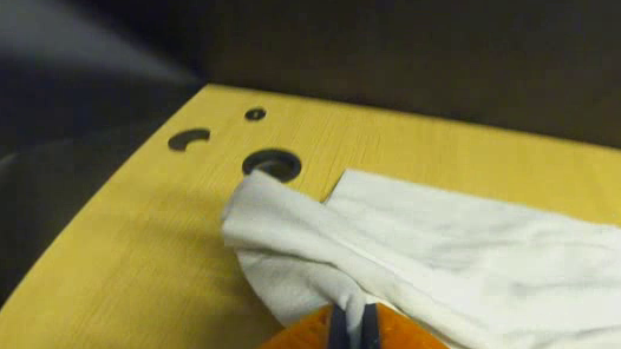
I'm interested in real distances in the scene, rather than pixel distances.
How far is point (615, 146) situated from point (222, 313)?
1.556 feet

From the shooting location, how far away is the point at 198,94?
0.463m

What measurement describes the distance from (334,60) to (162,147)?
0.205m

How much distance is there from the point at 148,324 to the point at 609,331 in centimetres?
30.6

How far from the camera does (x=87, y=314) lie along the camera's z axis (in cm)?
20.7

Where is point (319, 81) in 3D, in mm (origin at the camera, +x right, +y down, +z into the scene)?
(9, -116, 407)

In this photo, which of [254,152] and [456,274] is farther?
[254,152]

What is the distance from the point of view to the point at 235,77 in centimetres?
43.1

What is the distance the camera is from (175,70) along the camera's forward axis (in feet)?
1.439

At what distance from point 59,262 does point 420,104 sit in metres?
0.391

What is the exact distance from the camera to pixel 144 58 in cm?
41.6

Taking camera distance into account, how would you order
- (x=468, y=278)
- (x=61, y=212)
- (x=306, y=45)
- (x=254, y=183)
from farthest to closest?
1. (x=61, y=212)
2. (x=306, y=45)
3. (x=468, y=278)
4. (x=254, y=183)

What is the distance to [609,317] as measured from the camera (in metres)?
0.191

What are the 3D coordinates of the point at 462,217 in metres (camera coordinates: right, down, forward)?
(0.122, 0.042, 0.289)

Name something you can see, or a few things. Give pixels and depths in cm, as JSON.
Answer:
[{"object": "white trousers", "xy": [534, 289], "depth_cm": 22.1}, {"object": "wooden worktop", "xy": [121, 301], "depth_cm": 22.0}]

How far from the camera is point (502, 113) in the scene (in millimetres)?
373

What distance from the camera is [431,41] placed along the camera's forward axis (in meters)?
0.312

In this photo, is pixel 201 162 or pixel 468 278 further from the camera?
pixel 201 162
